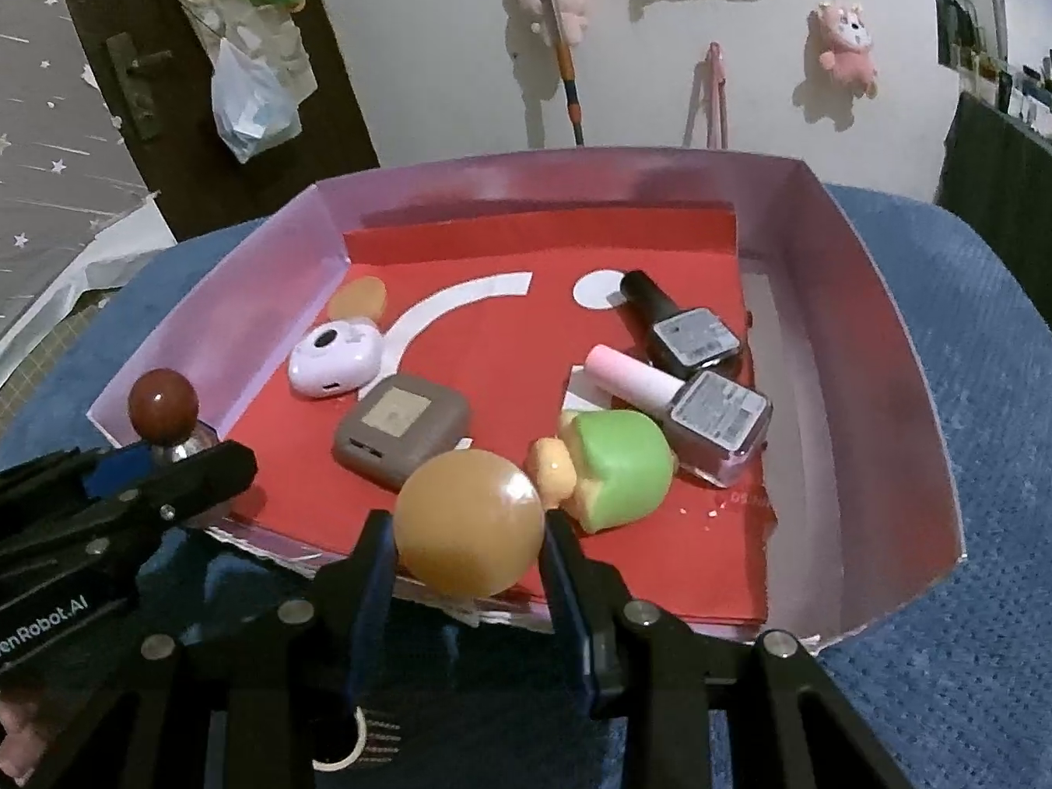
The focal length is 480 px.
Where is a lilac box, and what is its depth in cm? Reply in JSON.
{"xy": [855, 464], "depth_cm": 12.5}
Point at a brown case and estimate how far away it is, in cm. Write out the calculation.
Position in the image: (410, 419)
Endpoints: (357, 473), (444, 386)
Apparent size = √((444 − 357)² + (473 − 386)²) = 123 px
Actual size ≈ 5.0 cm
Depth = focal length × actual size / apparent size = 480 × 5.0 / 123 = 19.5 cm
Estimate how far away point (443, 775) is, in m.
0.11
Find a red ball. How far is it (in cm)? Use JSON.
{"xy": [163, 405], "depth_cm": 13.9}
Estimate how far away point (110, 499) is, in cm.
11.0
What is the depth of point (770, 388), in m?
0.18
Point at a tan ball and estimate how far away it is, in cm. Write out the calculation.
Position in the image: (466, 510)
Endpoints: (393, 523), (543, 523)
Apparent size = 543 − 393 = 150 px
Actual size ≈ 3.7 cm
Depth = focal length × actual size / apparent size = 480 × 3.7 / 150 = 11.8 cm
